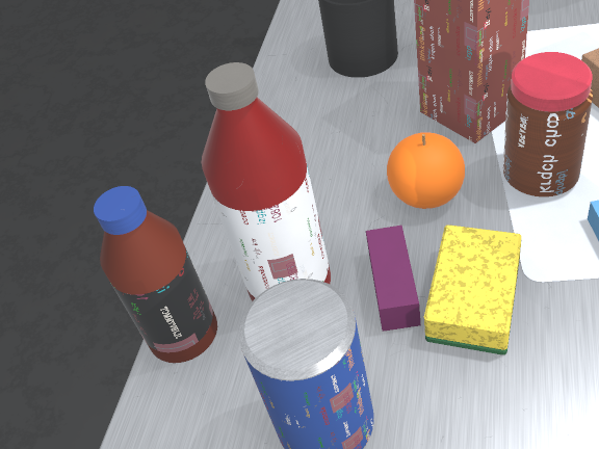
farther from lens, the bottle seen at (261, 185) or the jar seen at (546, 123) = jar
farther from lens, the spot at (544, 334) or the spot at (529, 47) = spot at (529, 47)
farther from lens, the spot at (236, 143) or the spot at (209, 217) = spot at (209, 217)
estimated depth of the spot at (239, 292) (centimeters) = 57.2
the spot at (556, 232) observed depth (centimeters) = 55.8
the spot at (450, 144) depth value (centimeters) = 56.8
